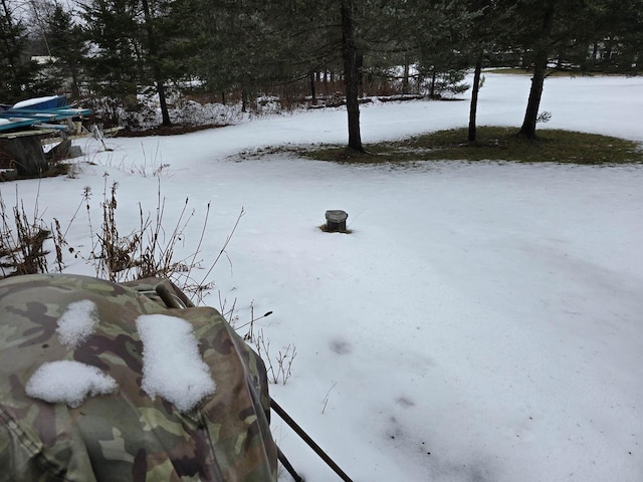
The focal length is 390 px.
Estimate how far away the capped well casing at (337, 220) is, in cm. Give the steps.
Edge pixels: (325, 217), (347, 217)
Actual size ≈ 28.2 cm
Apparent size = 347 - 325 = 22 px
Depth = focal length × actual size / apparent size = 390 × 28.2 / 22 = 499.9 cm
